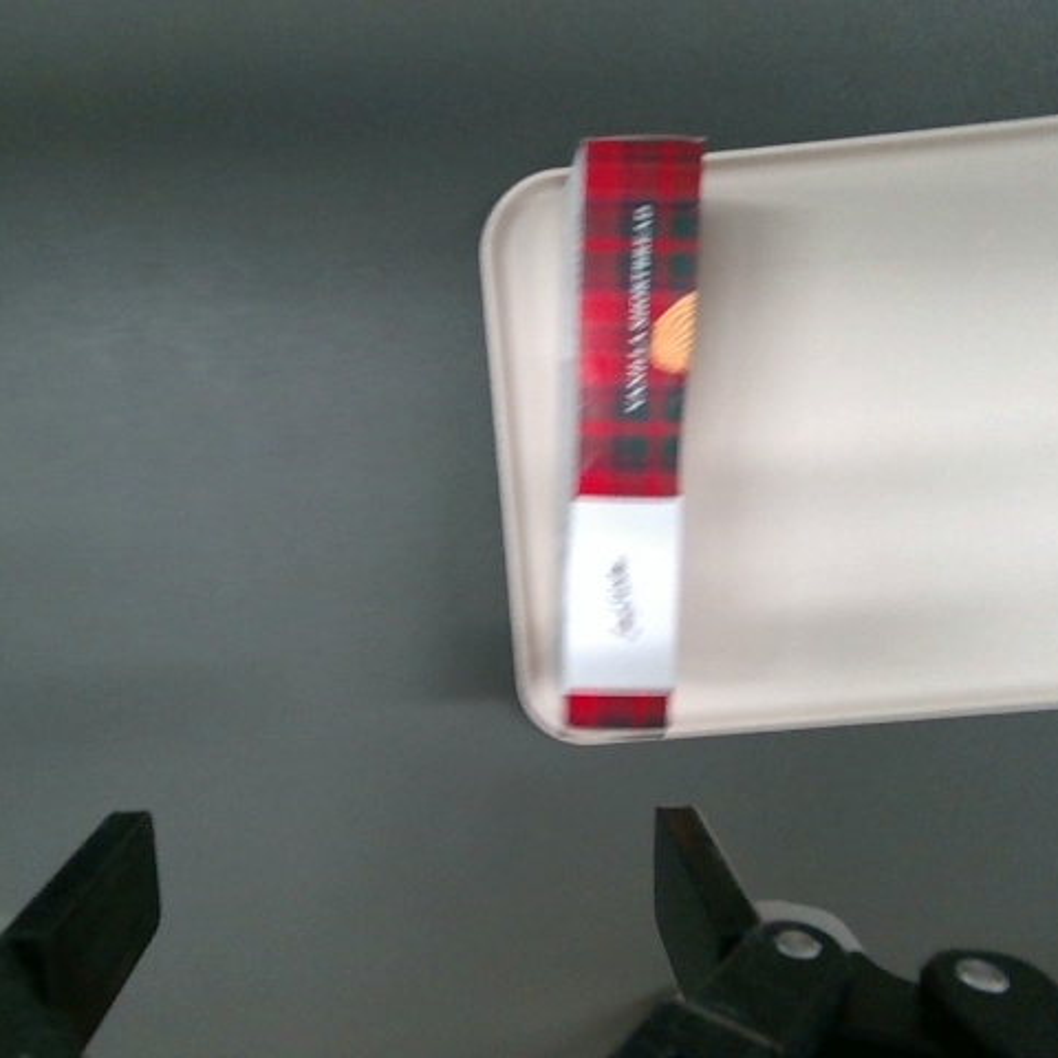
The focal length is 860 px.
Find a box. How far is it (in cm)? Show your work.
Location: (635, 430)
Opposite edges: (621, 727), (639, 136)
Size in the image = sqrt((639 - 621)^2 + (727 - 136)^2) = 591 px
Real size ≈ 22.4 cm
Depth = focal length * real size / size in the image = 860 * 22.4 / 591 = 32.6 cm
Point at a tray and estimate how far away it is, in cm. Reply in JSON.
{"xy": [940, 439], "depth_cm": 39.7}
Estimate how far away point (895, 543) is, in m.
0.408
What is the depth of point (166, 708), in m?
0.440
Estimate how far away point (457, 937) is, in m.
0.460
